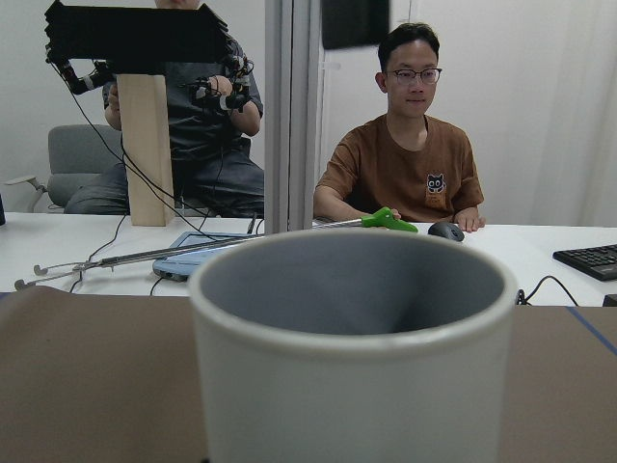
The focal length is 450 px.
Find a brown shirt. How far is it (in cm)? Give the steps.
Location: (429, 183)
Opposite edges: (328, 165), (475, 171)
Span in the image = √((475 - 328)² + (171 - 165)²) = 147 px
Real span ≈ 51.0 cm
Distance from the camera = focal length × real span / span in the image = 450 × 51.0 / 147 = 156.1 cm
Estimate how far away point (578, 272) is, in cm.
101.2
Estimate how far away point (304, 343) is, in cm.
8.2
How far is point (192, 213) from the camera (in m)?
1.448
